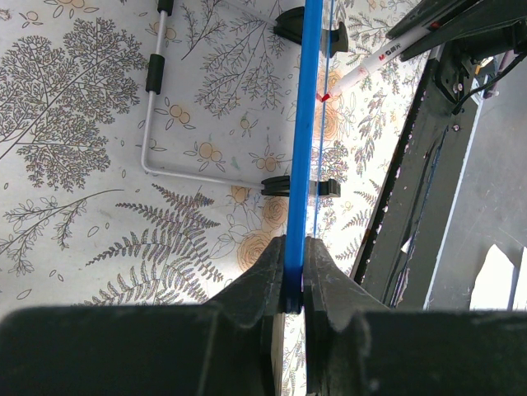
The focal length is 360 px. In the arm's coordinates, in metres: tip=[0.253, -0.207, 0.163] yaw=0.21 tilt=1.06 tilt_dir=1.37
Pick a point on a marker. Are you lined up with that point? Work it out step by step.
Marker: at (382, 58)
Going straight down, the gripper lands at: (185, 234)
Gap right in the picture ≈ 0.080 m
Gap up in the picture ≈ 0.114 m
Picture right, in the arm's axes = (cos(yaw), sin(yaw)) = (cos(0.21), sin(0.21)) = (0.978, 0.208)
Picture up, in the arm's axes = (-sin(yaw), cos(yaw)) = (-0.208, 0.978)
Move = gap right × picture right + gap up × picture up = 0.080 × (0.978, 0.208) + 0.114 × (-0.208, 0.978) = (0.055, 0.128) m
Target = tip + move = (0.253, -0.207) + (0.055, 0.128) = (0.308, -0.079) m
Length of the move = √(0.055² + 0.128²) = 0.139 m
Lined up (within 0.02 m)? 0.139 ≥ 0.02, so no
